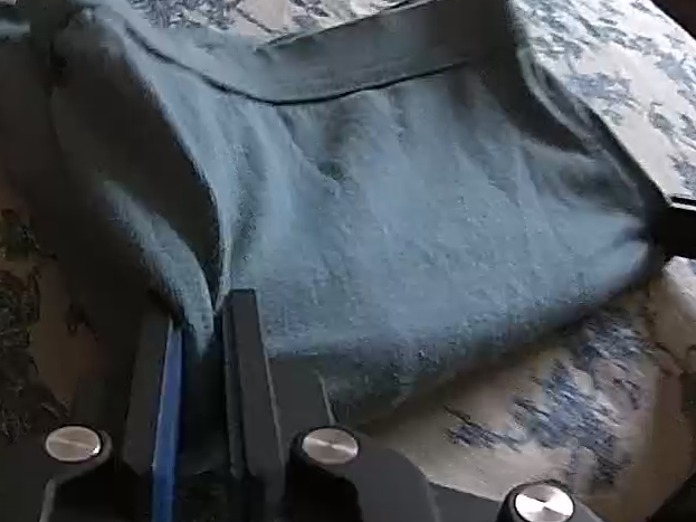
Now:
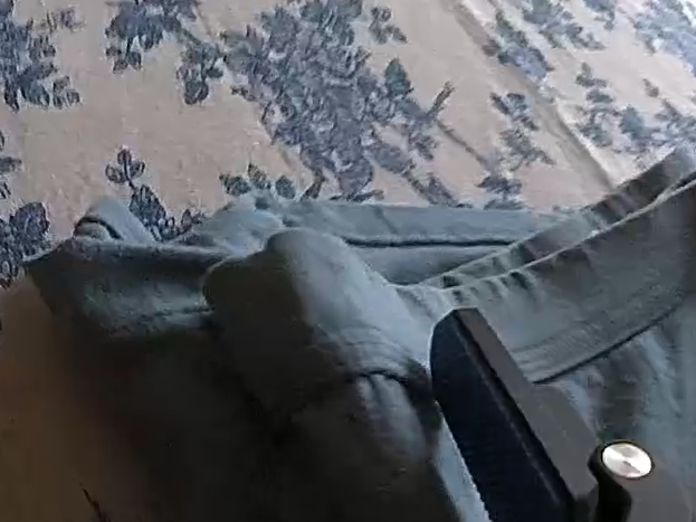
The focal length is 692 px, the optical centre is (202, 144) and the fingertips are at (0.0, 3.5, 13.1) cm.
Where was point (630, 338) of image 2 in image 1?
[357, 91]
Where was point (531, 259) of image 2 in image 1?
[275, 43]
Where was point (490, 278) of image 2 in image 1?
[241, 52]
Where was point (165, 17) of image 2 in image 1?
out of view
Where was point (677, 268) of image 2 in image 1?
[406, 54]
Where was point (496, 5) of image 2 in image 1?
out of view
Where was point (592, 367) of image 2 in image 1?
[321, 104]
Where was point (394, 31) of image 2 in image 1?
out of view
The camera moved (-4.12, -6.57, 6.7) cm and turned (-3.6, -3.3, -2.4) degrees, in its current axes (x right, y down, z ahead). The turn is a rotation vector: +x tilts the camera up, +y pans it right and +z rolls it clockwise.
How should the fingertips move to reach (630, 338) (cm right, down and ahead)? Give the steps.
In image 1: (357, 91)
Lens distortion: too large to triangulate
Depth by eye ≈ 14.4 cm
Right of the camera ≈ 10.7 cm
Down from the camera ≈ 4.8 cm
Offset = (right, down, depth) - fingertips = (10.7, 4.8, 14.4) - (0.0, 3.5, 13.1) = (10.7, 1.3, 1.3) cm
Would closing now pinch that exact spot? no
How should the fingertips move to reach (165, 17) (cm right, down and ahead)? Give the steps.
In image 1: out of view, so can't triangulate
Depth by eye ≈ 22.5 cm
Right of the camera = (x - centre x) × depth / focal length = (165 - 202) × 22.5 / 692 = -1.2 cm
Down from the camera = (y - centre y) × depth / focal length = (17 - 144) × 22.5 / 692 = -4.1 cm
Offset = (right, down, depth) - fingertips = (-1.2, -4.1, 22.5) - (0.0, 3.5, 13.1) = (-1.2, -7.6, 9.4) cm
Would closing now pinch that exact spot? no
